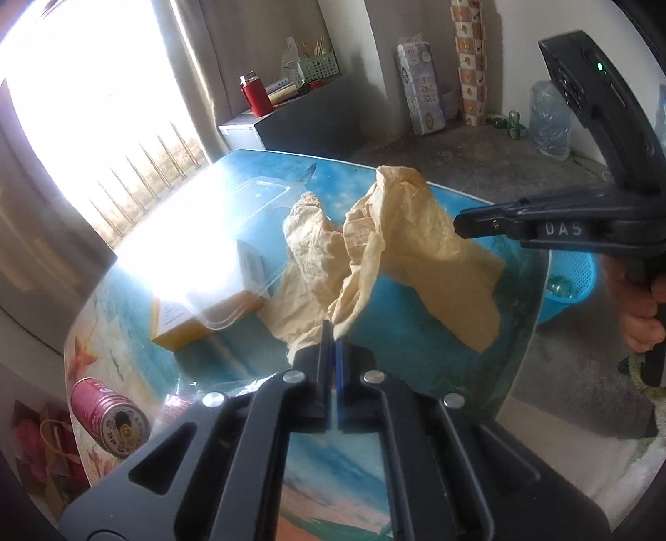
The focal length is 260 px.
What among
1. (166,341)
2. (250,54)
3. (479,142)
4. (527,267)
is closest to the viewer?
(527,267)

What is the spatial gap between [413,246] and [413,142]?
1.28 metres

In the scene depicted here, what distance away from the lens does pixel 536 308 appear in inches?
5.91

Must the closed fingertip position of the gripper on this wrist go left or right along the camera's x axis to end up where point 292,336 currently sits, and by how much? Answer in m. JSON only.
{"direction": "left", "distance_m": 0.033}

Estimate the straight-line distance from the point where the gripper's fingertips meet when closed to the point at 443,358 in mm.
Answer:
83

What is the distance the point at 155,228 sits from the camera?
38.6cm

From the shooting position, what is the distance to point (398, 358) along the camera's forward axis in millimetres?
163

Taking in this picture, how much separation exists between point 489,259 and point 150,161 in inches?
91.37

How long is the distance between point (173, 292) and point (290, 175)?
0.22 metres

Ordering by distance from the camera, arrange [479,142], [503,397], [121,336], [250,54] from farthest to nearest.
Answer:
[479,142], [250,54], [121,336], [503,397]

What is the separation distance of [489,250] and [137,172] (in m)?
2.33

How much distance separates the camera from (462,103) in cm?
115.4

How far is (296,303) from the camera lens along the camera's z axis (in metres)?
0.20

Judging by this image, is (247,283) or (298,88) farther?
(298,88)

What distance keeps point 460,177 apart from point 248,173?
913 mm

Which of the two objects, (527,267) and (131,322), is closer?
(527,267)

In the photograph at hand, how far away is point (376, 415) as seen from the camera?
0.219 ft

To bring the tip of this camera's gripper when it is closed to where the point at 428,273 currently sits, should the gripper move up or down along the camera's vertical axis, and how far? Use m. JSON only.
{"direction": "up", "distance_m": 0.029}

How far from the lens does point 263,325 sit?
20.9 centimetres

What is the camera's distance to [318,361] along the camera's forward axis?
0.09 metres

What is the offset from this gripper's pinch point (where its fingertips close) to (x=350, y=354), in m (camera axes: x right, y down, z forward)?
(0.006, 0.001, -0.033)

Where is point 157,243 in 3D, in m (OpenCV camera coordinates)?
(-0.293, -0.034, 0.348)

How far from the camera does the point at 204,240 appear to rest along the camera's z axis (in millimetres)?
309

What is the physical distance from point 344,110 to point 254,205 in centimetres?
101.8

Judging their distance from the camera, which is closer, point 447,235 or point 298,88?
point 447,235

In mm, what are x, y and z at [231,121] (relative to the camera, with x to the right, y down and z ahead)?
(-470, -649, 961)

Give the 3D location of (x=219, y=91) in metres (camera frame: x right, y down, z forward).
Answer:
(-0.529, -0.794, 0.887)
